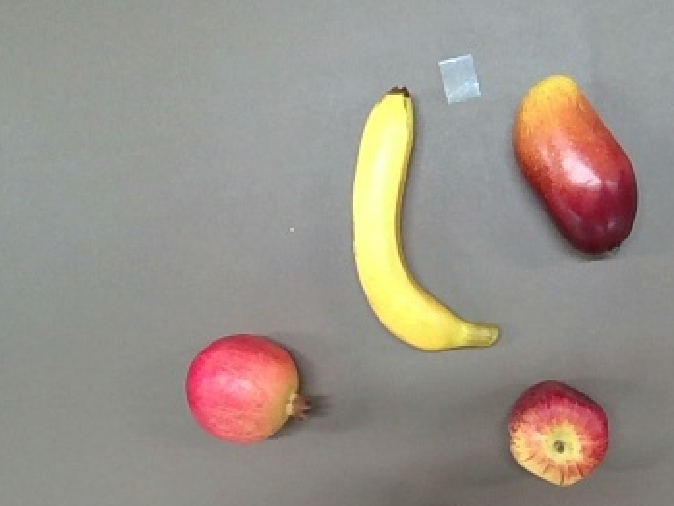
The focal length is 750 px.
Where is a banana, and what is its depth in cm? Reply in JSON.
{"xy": [408, 309], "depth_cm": 53.0}
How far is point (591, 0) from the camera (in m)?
0.52
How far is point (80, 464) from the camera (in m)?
0.60
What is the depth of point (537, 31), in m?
0.52
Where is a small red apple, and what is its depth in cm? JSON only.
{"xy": [559, 425], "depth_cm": 50.7}
